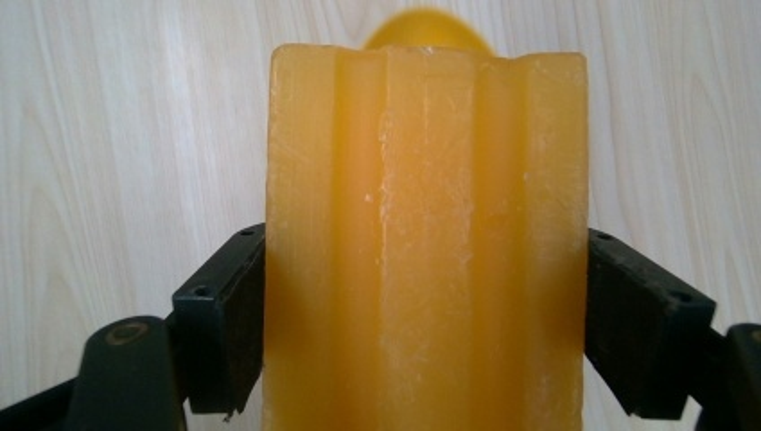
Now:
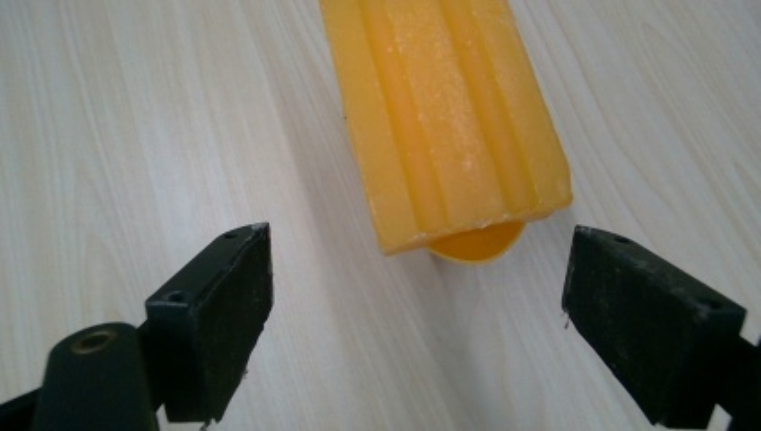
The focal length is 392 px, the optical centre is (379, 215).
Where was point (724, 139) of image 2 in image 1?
[723, 229]
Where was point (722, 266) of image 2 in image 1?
hidden
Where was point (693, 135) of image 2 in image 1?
[695, 219]
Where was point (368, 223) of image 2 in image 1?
hidden
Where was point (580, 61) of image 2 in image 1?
[610, 111]
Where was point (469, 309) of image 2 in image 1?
hidden
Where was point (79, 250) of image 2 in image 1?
[24, 206]
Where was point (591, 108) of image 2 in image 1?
[604, 167]
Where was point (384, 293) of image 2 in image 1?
hidden
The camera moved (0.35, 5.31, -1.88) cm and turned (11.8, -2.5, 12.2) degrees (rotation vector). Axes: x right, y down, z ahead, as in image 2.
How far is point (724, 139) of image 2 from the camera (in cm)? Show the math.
Match in image 1: (723, 229)
Lens distortion: small
With the camera's turn undone = (723, 229) rotated by (-11.8, 2.5, -12.2) degrees = (762, 233)
Shift in y = 233 - 139 = 94 px
Pixels from centre = 233 - 215 = 18 px
Depth = (focal length * move down - pixels from centre * move ahead) / shift = (392 * 5.31 - 18 * (-1.88)) / 94 = (2081.52 - (-33.84)) / 94 = 2115.36 / 94 = 22.5 cm
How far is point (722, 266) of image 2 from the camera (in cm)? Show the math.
Match in image 1: hidden, so can't triangulate
Estimated depth: about 21.0 cm
